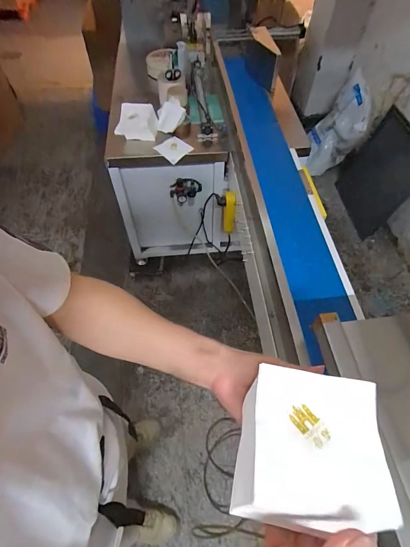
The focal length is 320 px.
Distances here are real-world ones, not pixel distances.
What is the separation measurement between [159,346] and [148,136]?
1031 mm

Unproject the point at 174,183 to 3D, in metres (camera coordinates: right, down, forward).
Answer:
(-0.133, -0.398, 1.398)

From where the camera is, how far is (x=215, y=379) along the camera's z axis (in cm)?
39.7

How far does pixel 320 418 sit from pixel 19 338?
1.015 feet

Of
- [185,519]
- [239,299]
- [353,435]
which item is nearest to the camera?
[353,435]

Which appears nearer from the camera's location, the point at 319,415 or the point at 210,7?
the point at 319,415

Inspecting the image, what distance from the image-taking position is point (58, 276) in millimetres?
382

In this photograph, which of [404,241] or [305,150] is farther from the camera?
[404,241]

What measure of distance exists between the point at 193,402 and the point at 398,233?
142.6 centimetres

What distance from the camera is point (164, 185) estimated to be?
1420mm

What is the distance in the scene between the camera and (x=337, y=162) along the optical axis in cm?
230.0

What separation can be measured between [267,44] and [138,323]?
153.0cm

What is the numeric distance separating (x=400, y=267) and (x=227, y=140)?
3.990 ft

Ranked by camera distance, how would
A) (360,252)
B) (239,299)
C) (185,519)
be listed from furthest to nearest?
1. (360,252)
2. (239,299)
3. (185,519)

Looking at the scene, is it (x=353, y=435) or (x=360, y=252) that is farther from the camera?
(x=360, y=252)

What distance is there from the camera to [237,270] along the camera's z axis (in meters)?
1.902

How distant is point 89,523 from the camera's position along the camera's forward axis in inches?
15.32

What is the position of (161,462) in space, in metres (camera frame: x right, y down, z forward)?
(-0.178, 0.778, 1.297)

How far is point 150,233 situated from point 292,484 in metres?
1.443

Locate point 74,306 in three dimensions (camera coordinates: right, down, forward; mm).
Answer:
(-175, 44, 423)

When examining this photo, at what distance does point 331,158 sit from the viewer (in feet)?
7.421

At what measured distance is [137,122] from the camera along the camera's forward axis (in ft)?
3.868

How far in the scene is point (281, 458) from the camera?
0.285 metres
